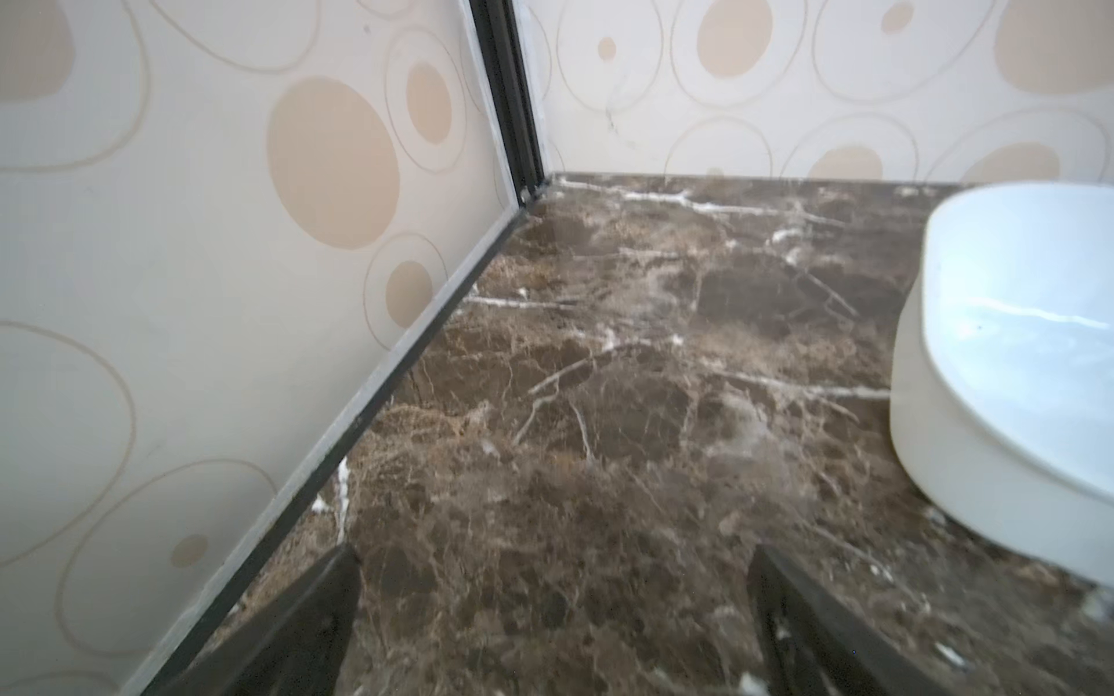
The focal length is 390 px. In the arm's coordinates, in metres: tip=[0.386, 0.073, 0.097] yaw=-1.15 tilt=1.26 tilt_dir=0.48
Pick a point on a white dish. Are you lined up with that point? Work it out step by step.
White dish: at (964, 469)
Spot straight below the gripper: (589, 644)
Gap right in the image ≈ 0.142 m
Gap up in the image ≈ 0.038 m
Image right, in the arm's axes = (cos(yaw), sin(yaw)) = (cos(-1.15), sin(-1.15)) = (0.408, -0.913)
Image up, in the arm's axes = (-sin(yaw), cos(yaw)) = (0.913, 0.408)
Move = gap right · image right + gap up · image up = 0.142 · (0.408, -0.913) + 0.038 · (0.913, 0.408) = (0.093, -0.114) m
New position = tip + move = (0.386, 0.073) + (0.093, -0.114) = (0.479, -0.041) m
Distance to move = √(0.093² + (-0.114)²) = 0.147 m
Lined up (within 0.02 m)? 0.147 ≥ 0.02, so no
